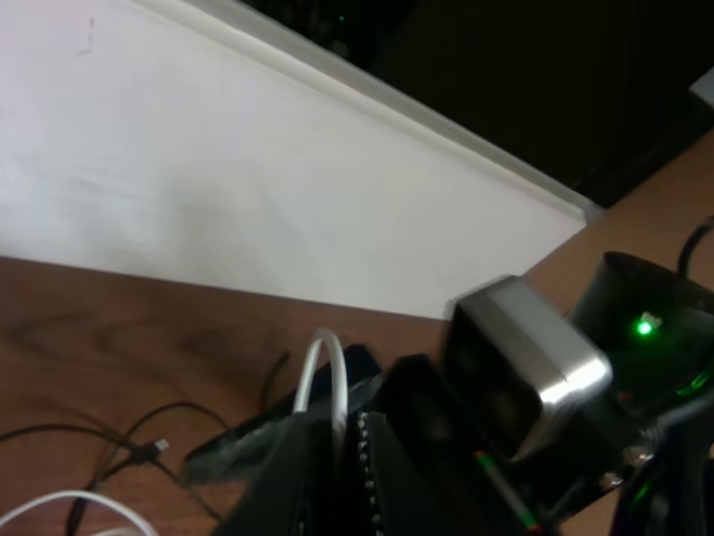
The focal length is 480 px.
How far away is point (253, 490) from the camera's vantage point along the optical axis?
63 millimetres

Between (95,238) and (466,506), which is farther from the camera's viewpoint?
(95,238)

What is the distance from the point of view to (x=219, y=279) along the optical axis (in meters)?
0.718

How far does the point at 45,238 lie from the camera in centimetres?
54.9

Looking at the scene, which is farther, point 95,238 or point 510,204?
point 510,204

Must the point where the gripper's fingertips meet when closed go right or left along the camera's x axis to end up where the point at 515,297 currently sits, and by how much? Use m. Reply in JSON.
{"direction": "right", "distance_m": 0.053}

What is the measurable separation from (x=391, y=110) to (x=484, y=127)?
24.6 cm

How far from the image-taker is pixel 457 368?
17.4 cm

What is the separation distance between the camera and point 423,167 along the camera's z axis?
2.204 feet

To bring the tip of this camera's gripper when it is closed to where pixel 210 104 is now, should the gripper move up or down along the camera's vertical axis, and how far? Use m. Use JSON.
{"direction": "up", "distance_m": 0.199}

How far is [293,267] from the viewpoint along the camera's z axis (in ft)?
2.489

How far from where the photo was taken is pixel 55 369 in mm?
513

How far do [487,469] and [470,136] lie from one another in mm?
609

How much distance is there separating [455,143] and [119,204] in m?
0.436

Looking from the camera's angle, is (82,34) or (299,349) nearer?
(82,34)

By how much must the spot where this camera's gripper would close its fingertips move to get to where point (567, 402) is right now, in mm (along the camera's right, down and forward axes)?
(63, 3, 40)

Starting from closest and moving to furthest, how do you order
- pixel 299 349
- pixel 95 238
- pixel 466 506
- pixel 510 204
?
pixel 466 506
pixel 95 238
pixel 299 349
pixel 510 204

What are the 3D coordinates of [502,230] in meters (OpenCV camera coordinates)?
(0.259, -0.068, 0.876)

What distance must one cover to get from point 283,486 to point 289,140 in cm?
52.5

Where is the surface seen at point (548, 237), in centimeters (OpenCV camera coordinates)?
(37.1, -6.0, 95.4)

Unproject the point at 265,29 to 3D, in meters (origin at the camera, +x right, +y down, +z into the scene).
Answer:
(-0.090, -0.235, 0.471)

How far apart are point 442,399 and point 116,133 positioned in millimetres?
435

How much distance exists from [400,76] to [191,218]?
33.3 centimetres

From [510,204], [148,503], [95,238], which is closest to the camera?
[148,503]

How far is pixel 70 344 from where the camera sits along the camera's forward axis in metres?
0.539

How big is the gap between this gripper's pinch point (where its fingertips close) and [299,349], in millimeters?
684

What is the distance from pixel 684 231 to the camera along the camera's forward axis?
830 mm
